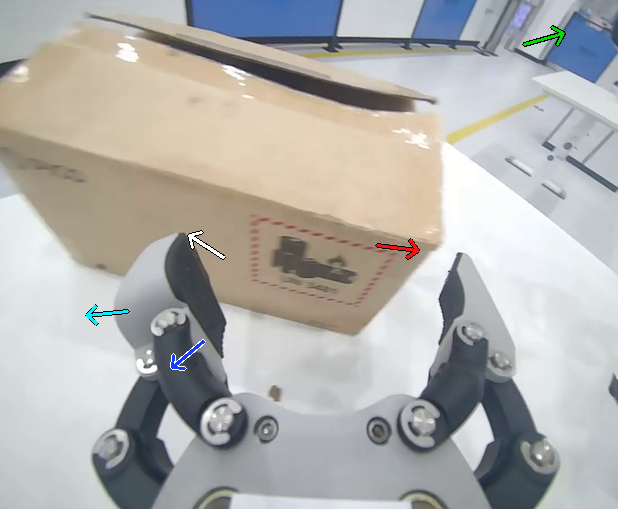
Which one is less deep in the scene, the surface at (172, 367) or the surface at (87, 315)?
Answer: The surface at (172, 367) is in front.
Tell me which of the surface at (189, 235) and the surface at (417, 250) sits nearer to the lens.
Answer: Closer: the surface at (417, 250)
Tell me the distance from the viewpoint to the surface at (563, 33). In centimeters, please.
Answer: The surface at (563, 33) sits about 371.2 centimeters away.
